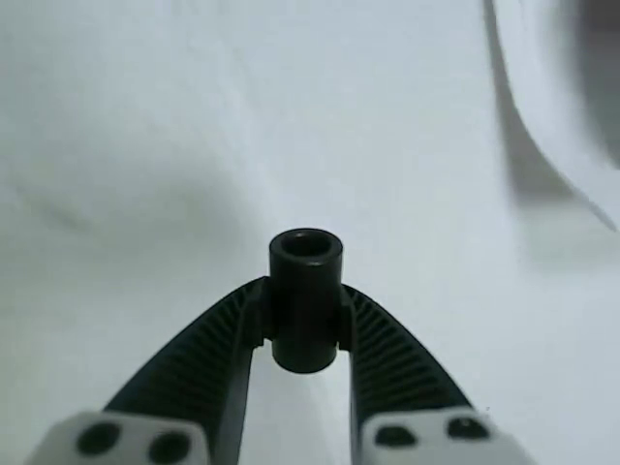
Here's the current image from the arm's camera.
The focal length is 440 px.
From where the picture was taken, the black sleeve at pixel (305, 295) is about 12 cm away.
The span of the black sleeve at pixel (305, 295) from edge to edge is 2 cm.
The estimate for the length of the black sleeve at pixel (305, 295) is 4 cm.
